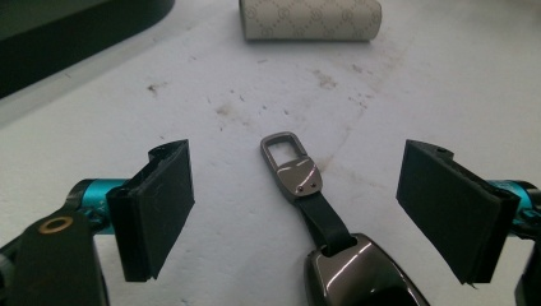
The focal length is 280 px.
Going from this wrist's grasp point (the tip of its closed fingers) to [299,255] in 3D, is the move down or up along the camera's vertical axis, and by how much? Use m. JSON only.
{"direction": "down", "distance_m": 0.038}

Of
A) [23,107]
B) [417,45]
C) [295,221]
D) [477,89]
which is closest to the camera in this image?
[295,221]

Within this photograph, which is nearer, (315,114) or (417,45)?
(315,114)

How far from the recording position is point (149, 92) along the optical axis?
17.8 cm

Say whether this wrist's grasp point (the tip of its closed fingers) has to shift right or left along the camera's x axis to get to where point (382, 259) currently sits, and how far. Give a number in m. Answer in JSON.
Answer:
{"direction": "right", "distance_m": 0.033}

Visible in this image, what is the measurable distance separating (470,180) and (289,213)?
0.08 m

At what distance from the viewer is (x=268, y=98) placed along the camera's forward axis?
18.2 centimetres

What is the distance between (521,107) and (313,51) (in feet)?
0.50

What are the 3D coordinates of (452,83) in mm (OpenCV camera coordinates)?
(136, -52, 206)

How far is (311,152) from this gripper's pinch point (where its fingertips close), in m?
0.05

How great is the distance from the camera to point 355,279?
0.325 ft

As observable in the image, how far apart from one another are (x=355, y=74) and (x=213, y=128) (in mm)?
113

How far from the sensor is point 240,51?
8.30 inches

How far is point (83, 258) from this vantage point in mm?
52

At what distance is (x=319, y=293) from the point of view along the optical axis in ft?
0.32

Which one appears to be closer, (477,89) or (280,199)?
(280,199)

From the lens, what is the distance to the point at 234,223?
12.9 cm

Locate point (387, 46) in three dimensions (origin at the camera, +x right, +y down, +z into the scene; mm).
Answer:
(97, -89, 230)

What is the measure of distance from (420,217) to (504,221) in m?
0.03

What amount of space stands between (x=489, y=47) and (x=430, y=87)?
9.5 centimetres

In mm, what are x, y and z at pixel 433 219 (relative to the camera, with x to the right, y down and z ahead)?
(51, 21, 86)

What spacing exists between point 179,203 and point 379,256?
0.08m

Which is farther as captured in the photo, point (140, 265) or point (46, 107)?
point (46, 107)

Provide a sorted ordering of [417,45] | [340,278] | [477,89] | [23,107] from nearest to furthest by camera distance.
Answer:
[340,278], [23,107], [477,89], [417,45]

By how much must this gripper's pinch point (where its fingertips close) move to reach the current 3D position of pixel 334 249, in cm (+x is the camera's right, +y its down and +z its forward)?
(1.6, 3.0, -0.5)

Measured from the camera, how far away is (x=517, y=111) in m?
0.19

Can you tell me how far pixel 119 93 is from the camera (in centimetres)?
17.5
